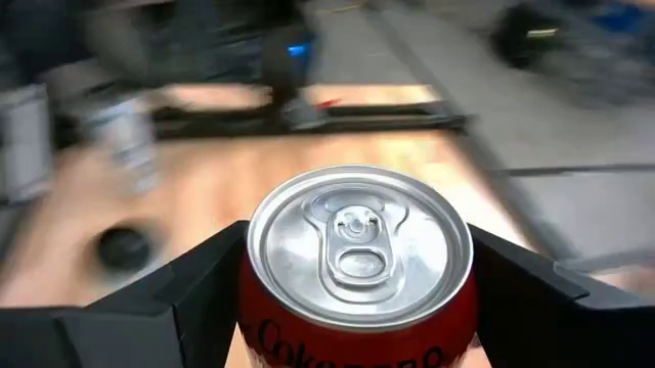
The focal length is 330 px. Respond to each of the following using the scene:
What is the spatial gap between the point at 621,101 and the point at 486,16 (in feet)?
6.44

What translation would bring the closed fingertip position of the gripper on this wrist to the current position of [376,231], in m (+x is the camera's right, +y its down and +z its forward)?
(0.002, -0.006, -0.028)

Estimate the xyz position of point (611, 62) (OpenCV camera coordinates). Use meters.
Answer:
(2.314, -0.954, 2.664)

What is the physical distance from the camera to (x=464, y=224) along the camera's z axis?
81mm

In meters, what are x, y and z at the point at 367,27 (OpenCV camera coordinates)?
(0.442, -1.606, 3.464)

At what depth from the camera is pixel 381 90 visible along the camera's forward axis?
0.81 m

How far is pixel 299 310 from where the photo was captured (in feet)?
0.22

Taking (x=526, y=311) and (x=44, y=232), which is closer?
(x=526, y=311)

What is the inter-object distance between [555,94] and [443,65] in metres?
1.00

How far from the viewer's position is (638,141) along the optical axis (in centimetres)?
251.0

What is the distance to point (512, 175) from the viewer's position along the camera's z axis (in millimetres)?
2016

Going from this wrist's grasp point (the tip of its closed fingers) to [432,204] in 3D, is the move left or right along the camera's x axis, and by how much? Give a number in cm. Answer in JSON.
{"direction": "right", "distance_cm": 1.7}

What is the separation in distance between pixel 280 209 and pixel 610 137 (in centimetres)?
326.2

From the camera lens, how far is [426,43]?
3347mm

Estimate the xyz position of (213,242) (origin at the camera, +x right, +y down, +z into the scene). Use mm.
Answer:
(-29, 16, 87)

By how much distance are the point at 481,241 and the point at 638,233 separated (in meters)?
2.40

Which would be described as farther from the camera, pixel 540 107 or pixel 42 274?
pixel 540 107

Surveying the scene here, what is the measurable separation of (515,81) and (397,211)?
136.83 inches

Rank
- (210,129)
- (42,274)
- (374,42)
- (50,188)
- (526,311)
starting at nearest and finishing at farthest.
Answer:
(526,311) < (42,274) < (50,188) < (210,129) < (374,42)

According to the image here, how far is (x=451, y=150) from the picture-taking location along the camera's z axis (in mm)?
685

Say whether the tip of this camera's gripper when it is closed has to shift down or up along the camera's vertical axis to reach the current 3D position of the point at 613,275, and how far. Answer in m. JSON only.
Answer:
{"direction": "down", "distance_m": 0.075}

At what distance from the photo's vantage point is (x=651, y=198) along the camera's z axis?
2035 millimetres

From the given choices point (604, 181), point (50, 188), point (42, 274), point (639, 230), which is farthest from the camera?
point (604, 181)

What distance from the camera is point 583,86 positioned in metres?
2.97

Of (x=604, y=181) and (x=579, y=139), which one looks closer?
(x=604, y=181)

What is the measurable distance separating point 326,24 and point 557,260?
10.966 feet

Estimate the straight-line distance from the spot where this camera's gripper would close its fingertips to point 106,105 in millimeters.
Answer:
411
